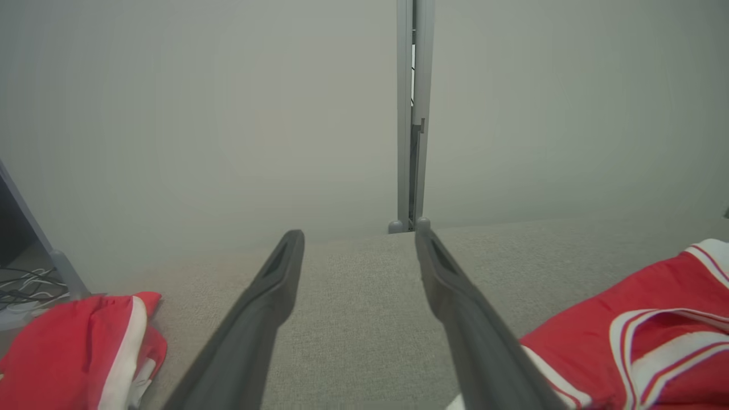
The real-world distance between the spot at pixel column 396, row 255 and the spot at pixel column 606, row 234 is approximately 330 mm.
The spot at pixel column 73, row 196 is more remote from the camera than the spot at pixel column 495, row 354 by 606 mm.
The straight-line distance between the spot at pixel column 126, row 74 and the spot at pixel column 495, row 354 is 782 mm.
